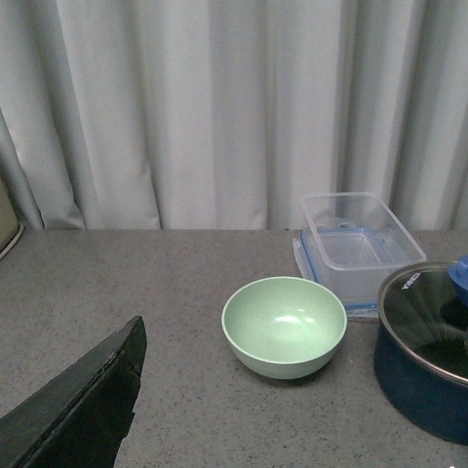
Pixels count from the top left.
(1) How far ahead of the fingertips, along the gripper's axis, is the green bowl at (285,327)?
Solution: Approximately 27.9 centimetres.
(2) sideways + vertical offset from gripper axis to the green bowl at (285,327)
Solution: Right 1.3 centimetres, down 25.9 centimetres.
